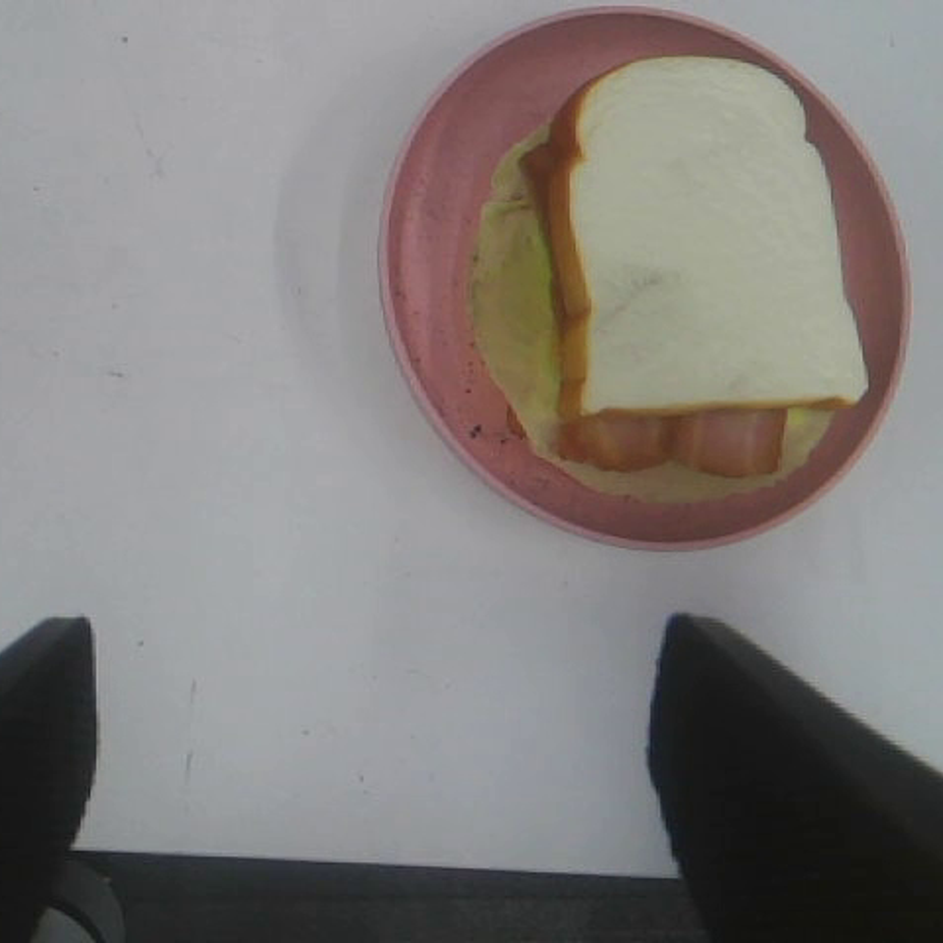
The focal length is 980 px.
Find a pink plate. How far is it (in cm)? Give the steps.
Pixel: (429, 256)
Edge pixels: (386, 278), (906, 278)
Size in the image = 906 − 386 = 520 px
True size ≈ 20.2 cm
Depth = focal length × true size ÷ size in the image = 980 × 20.2 ÷ 520 = 38.1 cm
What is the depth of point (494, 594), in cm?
37.1
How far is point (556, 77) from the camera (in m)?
0.386
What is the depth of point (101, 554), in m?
0.351
